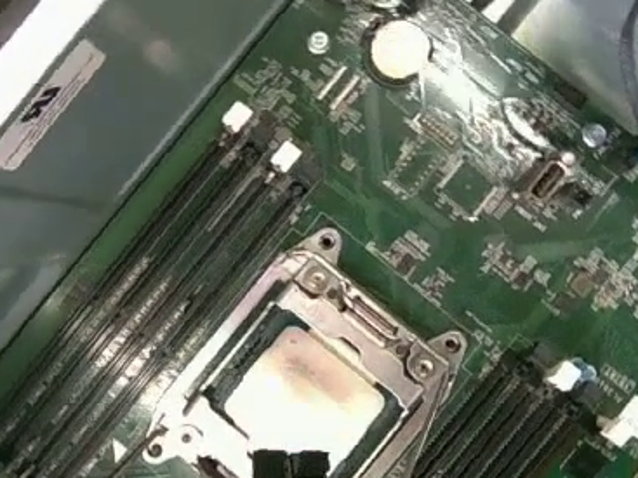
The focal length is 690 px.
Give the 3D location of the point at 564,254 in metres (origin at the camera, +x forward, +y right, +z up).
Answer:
(0.247, 0.084, -0.005)

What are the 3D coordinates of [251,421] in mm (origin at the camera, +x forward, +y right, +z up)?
(232, -23, -61)

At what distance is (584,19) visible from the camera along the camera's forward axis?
0.261 m

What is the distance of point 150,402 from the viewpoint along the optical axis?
0.774 feet

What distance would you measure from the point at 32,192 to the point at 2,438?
119 millimetres

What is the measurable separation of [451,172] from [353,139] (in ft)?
0.117

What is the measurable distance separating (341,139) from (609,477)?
0.135 meters

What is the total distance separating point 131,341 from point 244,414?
0.151ft

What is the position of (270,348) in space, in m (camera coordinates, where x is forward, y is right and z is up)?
(0.231, -0.016, -0.036)

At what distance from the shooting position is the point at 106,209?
0.225 m

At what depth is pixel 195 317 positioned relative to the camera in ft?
0.771

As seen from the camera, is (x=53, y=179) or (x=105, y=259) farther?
(x=105, y=259)

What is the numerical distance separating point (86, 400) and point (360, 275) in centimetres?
10.4

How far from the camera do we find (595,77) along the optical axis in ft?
0.856

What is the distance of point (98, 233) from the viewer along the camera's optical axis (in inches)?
9.34

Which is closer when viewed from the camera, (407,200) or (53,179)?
(53,179)

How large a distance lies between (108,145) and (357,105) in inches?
3.75

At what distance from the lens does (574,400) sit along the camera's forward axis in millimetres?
233

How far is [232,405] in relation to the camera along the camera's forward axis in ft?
0.757

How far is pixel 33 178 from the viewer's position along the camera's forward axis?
0.148 m
